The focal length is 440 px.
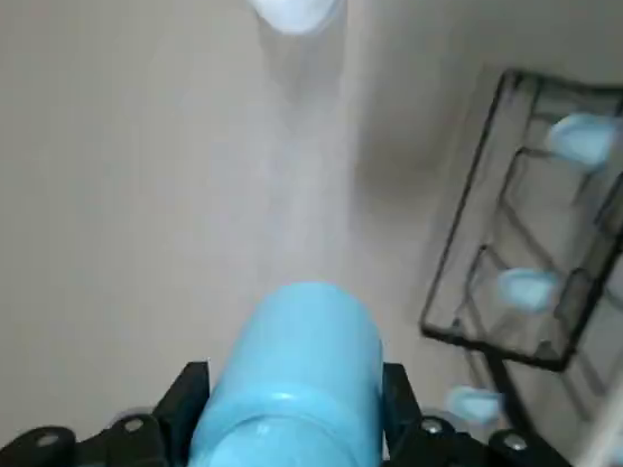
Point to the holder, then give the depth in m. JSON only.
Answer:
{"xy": [554, 244], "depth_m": 0.356}

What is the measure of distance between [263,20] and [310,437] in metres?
0.32

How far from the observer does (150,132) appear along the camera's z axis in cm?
38.2

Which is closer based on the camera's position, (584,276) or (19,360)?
(584,276)

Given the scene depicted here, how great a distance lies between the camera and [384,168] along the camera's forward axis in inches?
14.19

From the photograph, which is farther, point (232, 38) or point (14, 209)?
point (14, 209)

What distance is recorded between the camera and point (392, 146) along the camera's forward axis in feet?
1.16

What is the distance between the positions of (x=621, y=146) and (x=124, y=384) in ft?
1.68

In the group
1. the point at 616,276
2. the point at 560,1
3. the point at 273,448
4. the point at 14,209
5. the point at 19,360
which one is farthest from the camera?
the point at 19,360

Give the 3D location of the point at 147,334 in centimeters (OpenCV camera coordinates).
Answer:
(-16.7, 10.3, 44.2)

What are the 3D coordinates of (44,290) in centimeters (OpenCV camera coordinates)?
(-27.3, 5.8, 44.5)

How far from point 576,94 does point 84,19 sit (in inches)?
15.59

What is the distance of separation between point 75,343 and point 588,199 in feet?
1.66

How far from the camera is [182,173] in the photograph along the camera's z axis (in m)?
0.39

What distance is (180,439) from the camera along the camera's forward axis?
0.385ft

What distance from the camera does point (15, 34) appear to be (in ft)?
1.23

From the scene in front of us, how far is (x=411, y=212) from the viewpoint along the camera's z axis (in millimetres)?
367

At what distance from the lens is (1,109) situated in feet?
1.30
